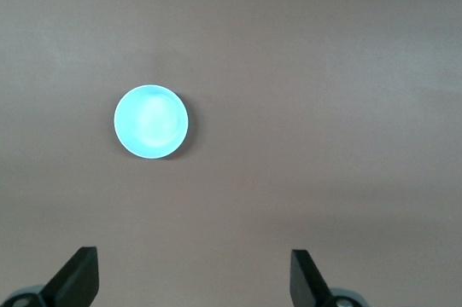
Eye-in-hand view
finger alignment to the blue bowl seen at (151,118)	Left by 0.102 m, then up by 0.044 m.
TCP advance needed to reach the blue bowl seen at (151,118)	0.418 m.
